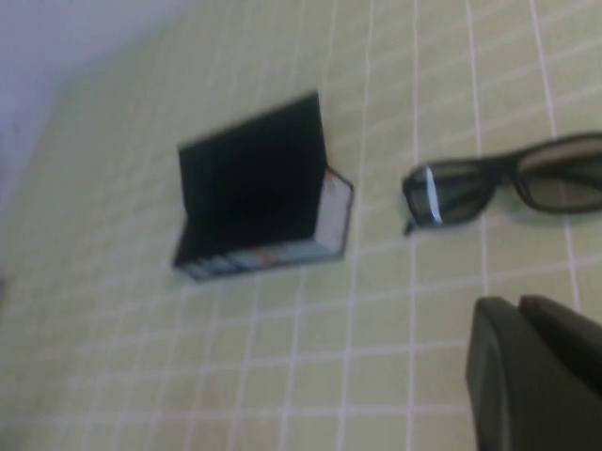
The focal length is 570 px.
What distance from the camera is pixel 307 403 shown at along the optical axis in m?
0.42

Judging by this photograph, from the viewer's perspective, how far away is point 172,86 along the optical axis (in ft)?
2.74

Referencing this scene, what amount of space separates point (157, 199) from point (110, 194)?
13.4cm

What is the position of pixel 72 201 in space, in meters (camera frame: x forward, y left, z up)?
(0.892, 0.351, 0.056)

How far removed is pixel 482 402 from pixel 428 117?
0.39 metres

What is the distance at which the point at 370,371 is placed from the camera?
0.39m

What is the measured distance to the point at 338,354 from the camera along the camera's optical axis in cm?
41.9

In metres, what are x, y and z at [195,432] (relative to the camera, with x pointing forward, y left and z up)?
(0.483, 0.087, -0.164)

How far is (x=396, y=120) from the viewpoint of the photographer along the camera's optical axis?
0.49 meters

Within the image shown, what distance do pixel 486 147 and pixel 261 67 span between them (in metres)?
0.36

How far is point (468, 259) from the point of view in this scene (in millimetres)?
379

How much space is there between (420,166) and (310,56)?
255 mm

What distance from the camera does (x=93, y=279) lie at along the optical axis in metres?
0.73

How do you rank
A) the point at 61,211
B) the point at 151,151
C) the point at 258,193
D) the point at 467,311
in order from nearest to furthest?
the point at 467,311 < the point at 258,193 < the point at 151,151 < the point at 61,211

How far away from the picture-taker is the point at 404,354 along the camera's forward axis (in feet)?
1.24

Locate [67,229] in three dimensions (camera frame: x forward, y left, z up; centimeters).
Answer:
(85.7, 34.6, 1.2)

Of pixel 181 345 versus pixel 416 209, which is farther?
pixel 181 345

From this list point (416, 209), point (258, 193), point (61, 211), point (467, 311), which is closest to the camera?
point (467, 311)

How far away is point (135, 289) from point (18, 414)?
0.23 m

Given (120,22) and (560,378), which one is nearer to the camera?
(560,378)

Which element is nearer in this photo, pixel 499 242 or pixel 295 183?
pixel 499 242

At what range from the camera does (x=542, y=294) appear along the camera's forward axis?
335mm

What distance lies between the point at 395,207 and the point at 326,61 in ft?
0.75
